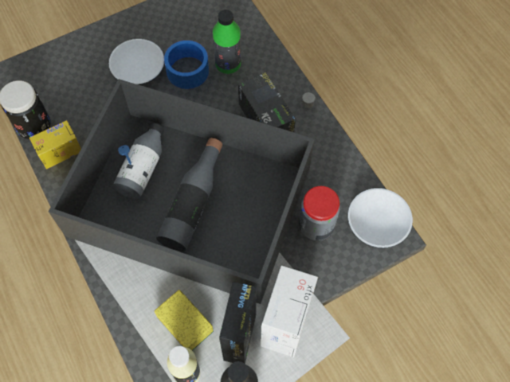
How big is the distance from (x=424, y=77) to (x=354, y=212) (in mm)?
1053

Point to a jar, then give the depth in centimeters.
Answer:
(24,109), 129.5 centimeters

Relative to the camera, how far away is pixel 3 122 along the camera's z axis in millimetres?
2123

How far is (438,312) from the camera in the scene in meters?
1.87

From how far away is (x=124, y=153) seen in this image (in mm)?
1313

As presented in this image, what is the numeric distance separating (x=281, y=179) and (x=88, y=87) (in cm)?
46.7

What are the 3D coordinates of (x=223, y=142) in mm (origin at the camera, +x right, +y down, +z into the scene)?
(-64, -99, 1380)

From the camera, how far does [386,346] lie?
1829mm

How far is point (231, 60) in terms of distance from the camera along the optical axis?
142.1 cm

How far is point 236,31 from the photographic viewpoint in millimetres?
1362

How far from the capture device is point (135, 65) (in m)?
1.47

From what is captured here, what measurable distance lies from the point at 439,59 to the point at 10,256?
148.6 cm

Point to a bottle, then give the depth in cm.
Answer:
(141, 163), 130.2 cm

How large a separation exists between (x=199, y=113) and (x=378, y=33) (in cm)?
117.1

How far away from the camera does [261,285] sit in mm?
1144

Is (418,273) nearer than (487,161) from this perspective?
Yes

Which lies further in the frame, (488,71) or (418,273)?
(488,71)

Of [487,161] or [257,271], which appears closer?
[257,271]

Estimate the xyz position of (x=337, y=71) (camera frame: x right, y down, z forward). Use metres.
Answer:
(0.271, -0.394, 2.214)
